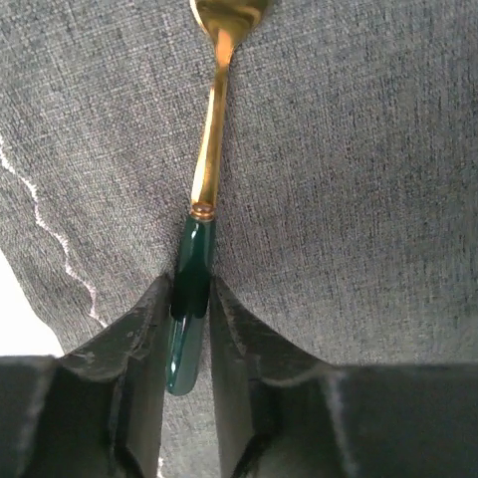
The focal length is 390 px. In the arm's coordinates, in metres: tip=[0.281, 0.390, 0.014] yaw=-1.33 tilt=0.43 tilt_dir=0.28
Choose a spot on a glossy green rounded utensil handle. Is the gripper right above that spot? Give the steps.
Glossy green rounded utensil handle: pixel (191, 286)
Going straight down, the gripper lands at: (188, 283)
Error right in the image: about 0.001 m
Error up in the image: about 0.003 m
Image right, in the arm's axes = (cos(yaw), sin(yaw)) = (cos(-1.33), sin(-1.33)) = (0.238, -0.971)
Image up, in the arm's axes = (-sin(yaw), cos(yaw)) = (0.971, 0.238)
Move = error right * image right + error up * image up = 0.001 * (0.238, -0.971) + 0.003 * (0.971, 0.238) = (0.003, 0.000) m
New position = tip + move = (0.281, 0.390) + (0.003, 0.000) = (0.284, 0.390) m
Length of the move = sqrt(0.003^2 + 0.000^2) = 0.003 m
Lined up (within 0.02 m)? 0.003 < 0.02, so yes
